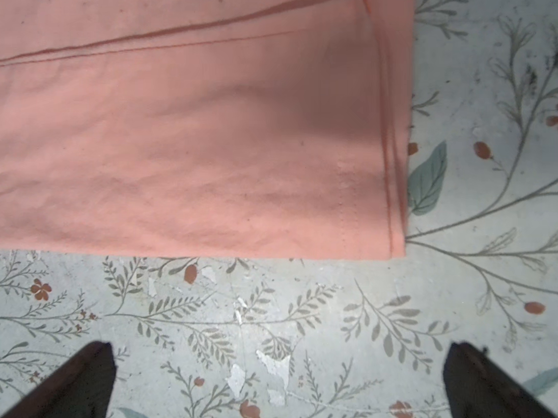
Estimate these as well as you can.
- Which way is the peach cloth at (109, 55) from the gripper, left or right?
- left
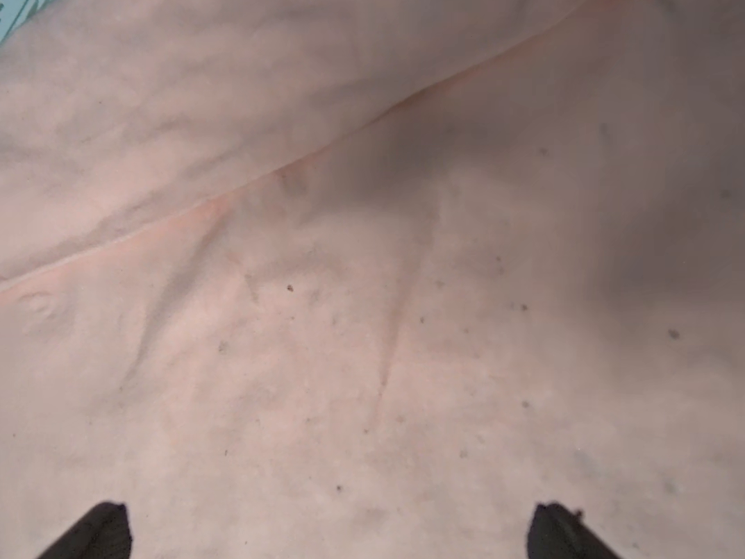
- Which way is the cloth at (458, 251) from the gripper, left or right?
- right
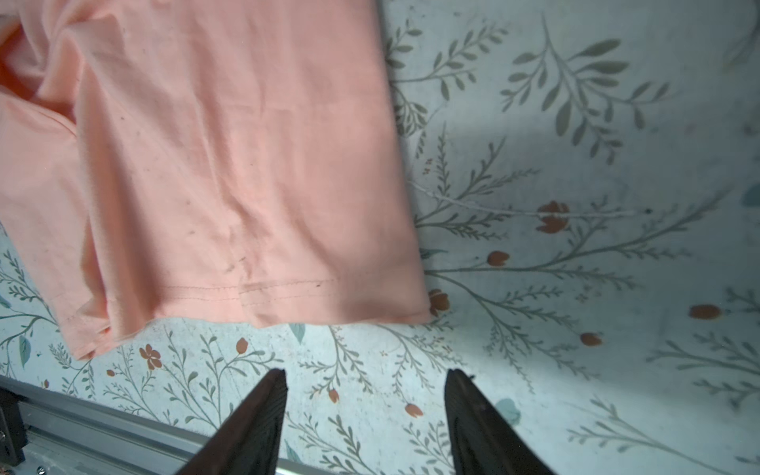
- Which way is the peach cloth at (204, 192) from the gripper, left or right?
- left
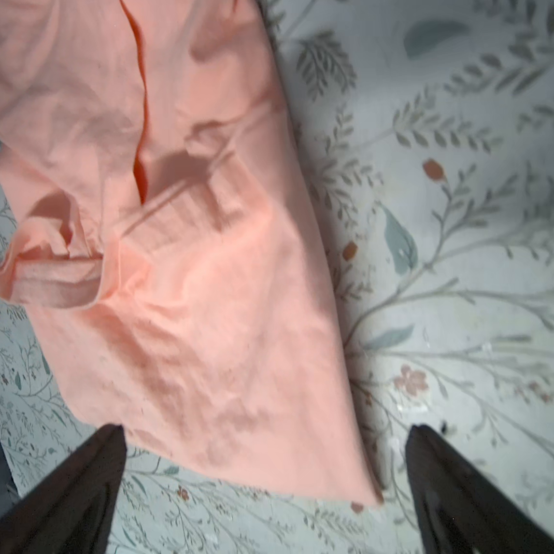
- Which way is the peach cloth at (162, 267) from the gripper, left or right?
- left
